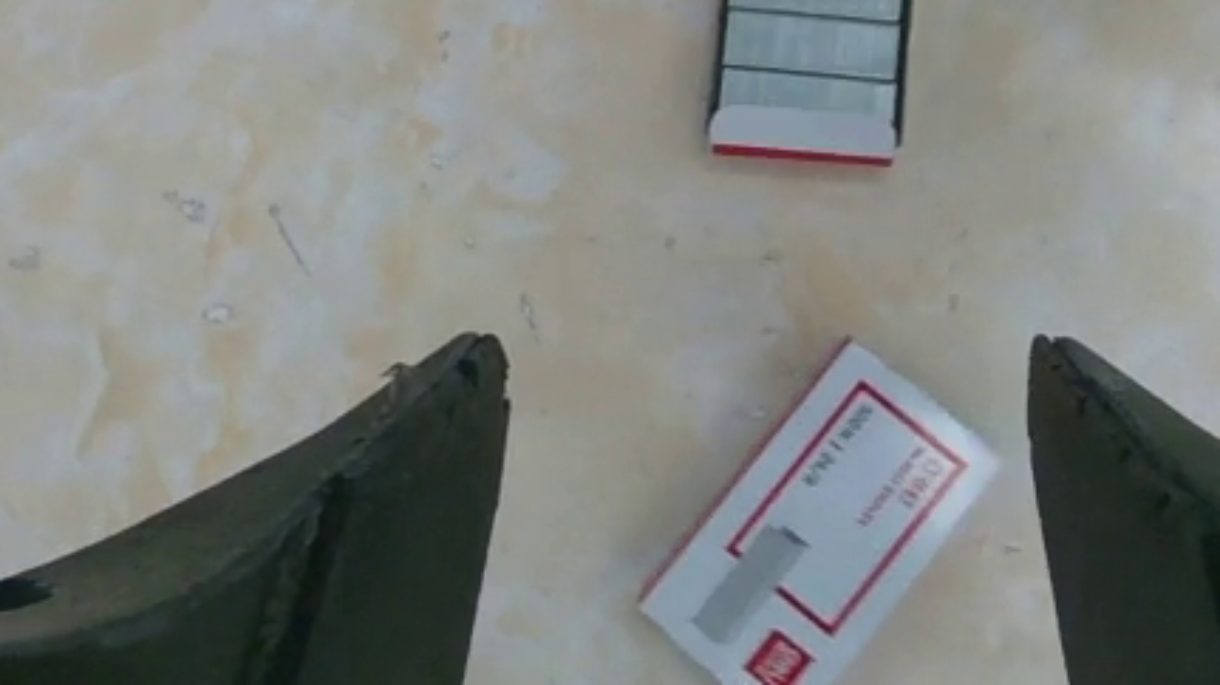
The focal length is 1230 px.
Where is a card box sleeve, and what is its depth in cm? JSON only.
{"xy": [819, 533], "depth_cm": 24.6}
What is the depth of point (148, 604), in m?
0.071
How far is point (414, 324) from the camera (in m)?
0.262
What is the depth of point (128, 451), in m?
0.261
